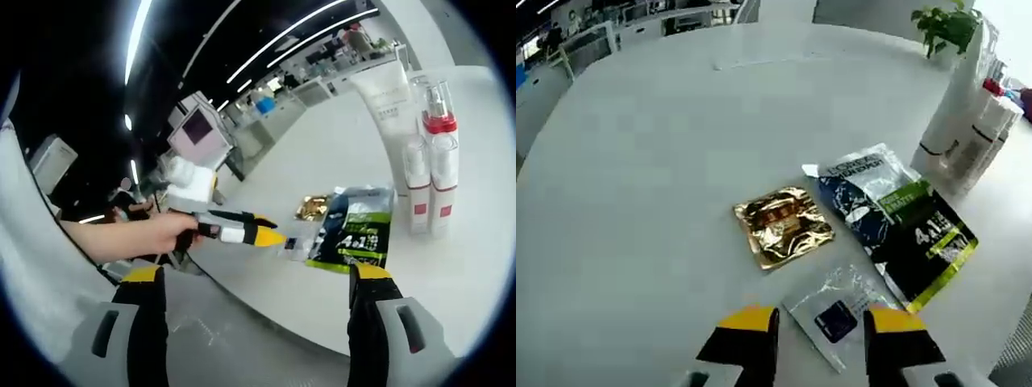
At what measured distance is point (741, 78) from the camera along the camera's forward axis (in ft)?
1.225

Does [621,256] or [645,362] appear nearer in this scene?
[645,362]

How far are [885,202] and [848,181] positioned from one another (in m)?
0.040

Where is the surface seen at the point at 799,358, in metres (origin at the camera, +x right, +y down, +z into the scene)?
(0.011, 0.101, 0.119)

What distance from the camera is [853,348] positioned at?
0.121 metres

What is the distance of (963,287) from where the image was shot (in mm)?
138

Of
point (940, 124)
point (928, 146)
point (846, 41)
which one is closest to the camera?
point (940, 124)

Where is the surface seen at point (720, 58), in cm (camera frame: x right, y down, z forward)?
(-13.2, -29.7, 45.9)

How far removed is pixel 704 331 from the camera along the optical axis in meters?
0.131

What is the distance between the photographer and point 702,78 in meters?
0.379

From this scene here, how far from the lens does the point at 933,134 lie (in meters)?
0.192

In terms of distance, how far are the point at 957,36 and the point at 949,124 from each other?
31.09 inches

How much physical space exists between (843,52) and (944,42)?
1.555 feet

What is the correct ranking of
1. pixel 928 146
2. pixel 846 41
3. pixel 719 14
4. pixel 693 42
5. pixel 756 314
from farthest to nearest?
pixel 719 14 > pixel 846 41 > pixel 693 42 > pixel 928 146 > pixel 756 314

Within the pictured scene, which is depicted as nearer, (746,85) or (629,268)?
(629,268)

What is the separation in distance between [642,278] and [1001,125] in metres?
0.334

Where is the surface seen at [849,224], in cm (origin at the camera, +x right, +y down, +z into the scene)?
(6.0, 2.5, 18.1)

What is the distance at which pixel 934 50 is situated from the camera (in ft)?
2.086

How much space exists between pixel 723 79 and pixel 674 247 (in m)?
0.309

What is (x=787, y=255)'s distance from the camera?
0.167 meters

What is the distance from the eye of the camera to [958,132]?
0.567ft

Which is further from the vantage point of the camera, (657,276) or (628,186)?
(628,186)

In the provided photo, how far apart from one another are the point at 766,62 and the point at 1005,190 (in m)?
0.494
